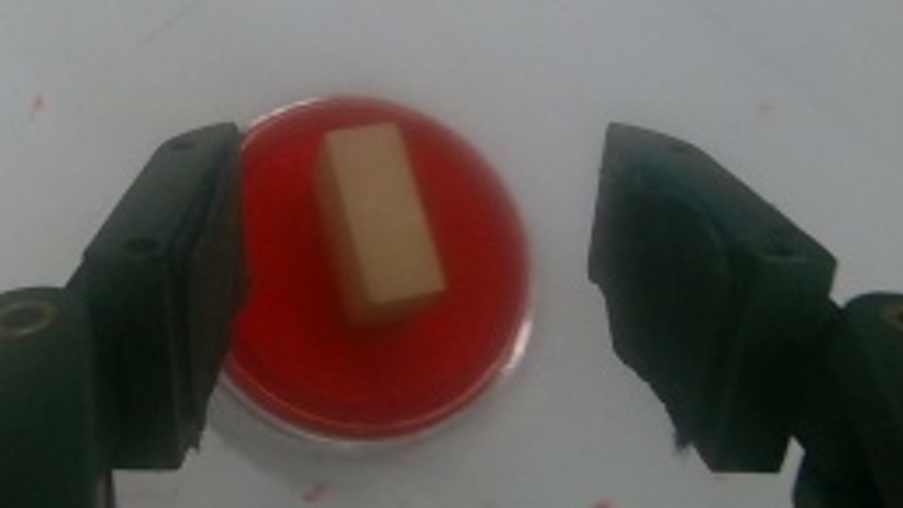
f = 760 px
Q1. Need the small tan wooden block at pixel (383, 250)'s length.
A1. 3.8 cm

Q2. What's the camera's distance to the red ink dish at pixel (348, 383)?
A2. 15.4 cm

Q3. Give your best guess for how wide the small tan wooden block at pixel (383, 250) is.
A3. 1.9 cm

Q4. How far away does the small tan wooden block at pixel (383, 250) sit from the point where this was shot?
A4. 14.3 cm

